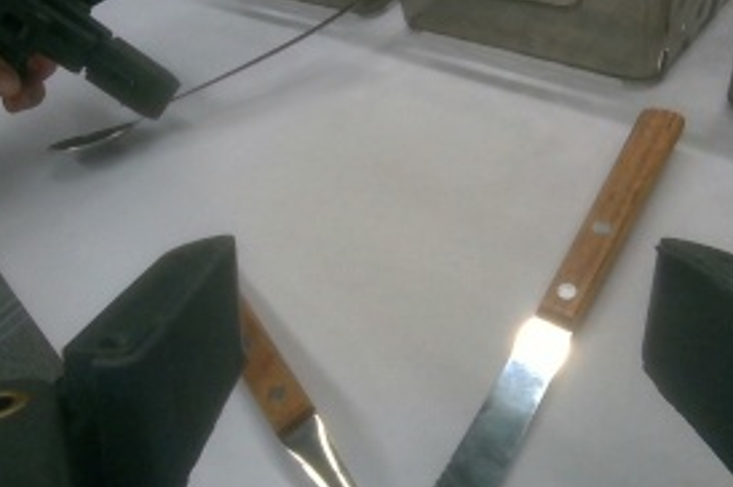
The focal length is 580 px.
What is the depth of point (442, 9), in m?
0.303
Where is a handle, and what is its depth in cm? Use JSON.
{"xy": [630, 183], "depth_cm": 20.2}
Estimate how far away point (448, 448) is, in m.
0.170
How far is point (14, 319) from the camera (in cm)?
123.2
